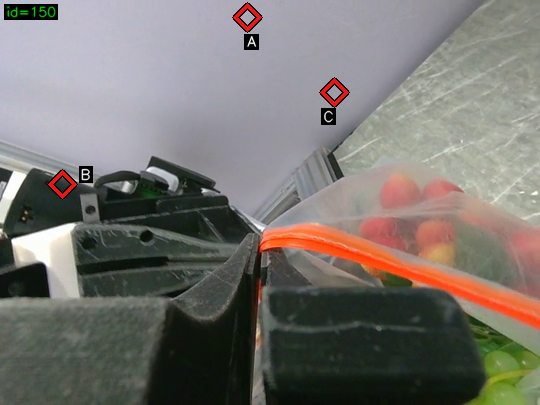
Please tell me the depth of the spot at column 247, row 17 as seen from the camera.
51.1 cm
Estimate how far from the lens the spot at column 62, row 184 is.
26.4 cm
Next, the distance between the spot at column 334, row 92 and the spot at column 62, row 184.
50.5 cm
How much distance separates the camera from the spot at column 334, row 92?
63.5 cm
